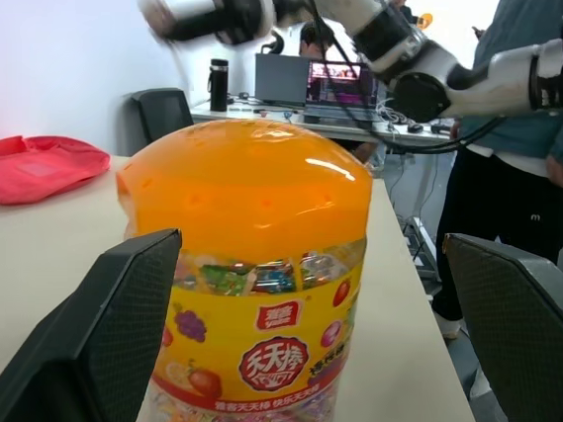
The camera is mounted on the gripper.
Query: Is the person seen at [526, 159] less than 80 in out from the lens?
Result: Yes.
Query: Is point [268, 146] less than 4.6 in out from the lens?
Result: No.
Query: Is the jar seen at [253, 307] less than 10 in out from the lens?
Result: Yes.
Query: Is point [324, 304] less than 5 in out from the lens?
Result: No.
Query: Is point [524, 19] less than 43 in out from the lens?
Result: Yes.
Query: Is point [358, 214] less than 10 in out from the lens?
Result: Yes.
